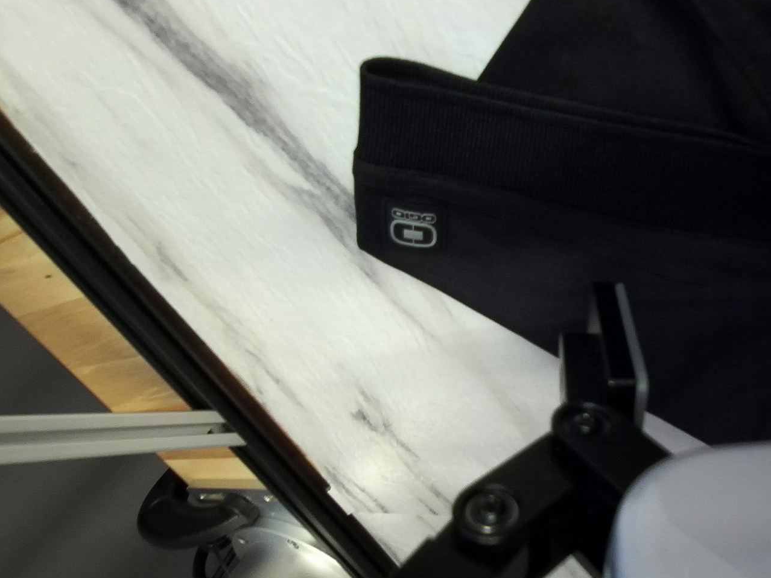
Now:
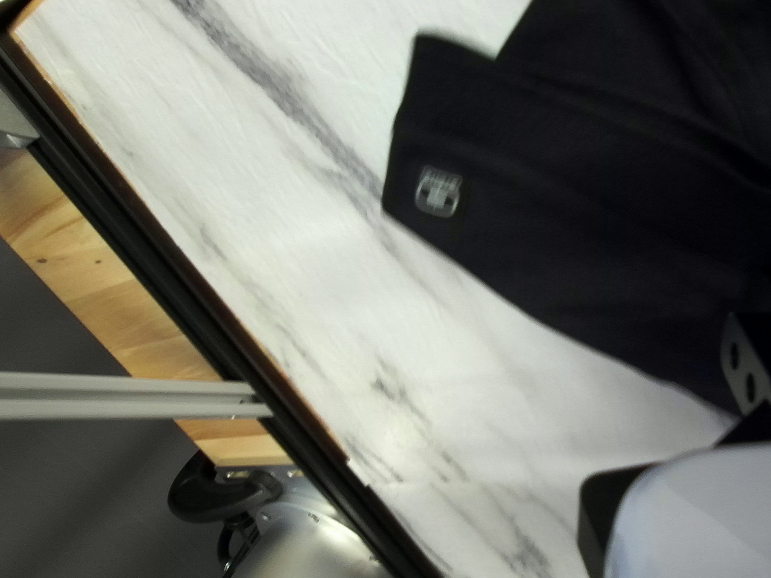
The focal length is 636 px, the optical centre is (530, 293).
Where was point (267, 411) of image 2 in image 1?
[240, 440]
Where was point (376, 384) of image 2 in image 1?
[357, 415]
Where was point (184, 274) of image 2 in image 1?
[142, 293]
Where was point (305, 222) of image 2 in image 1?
[273, 243]
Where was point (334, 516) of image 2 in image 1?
[313, 543]
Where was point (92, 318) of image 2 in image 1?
[46, 335]
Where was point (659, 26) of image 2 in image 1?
[690, 33]
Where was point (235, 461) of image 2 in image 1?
[208, 482]
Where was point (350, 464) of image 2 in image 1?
[331, 492]
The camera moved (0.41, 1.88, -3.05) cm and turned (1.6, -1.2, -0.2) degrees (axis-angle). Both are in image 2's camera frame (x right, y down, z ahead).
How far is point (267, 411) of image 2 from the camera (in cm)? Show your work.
In image 1: (240, 440)
Lens distortion: small
Without the rotation = (240, 440) rotated by (-1.6, 1.2, 0.2) degrees = (253, 456)
Parallax in y = 456 - 411 = 45 px
Pixels from centre = 456 - 293 = 163 px
Depth = (focal length * move down - pixels from centre * move ahead) / parallax = (636 * 1.88 - 163 * (-3.05)) / 45 = (1195.68 - (-497.15)) / 45 = 1692.83 / 45 = 37.6 cm
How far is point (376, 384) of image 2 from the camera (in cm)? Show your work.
In image 1: (357, 415)
Lens distortion: small
Without the rotation = (357, 415) rotated by (-1.6, 1.2, 0.2) degrees = (370, 432)
Parallax in y = 432 - 384 = 48 px
Pixels from centre = 432 - 293 = 139 px
Depth = (focal length * move down - pixels from centre * move ahead) / parallax = (636 * 1.88 - 139 * (-3.05)) / 48 = (1195.68 - (-423.95)) / 48 = 1619.63 / 48 = 33.7 cm
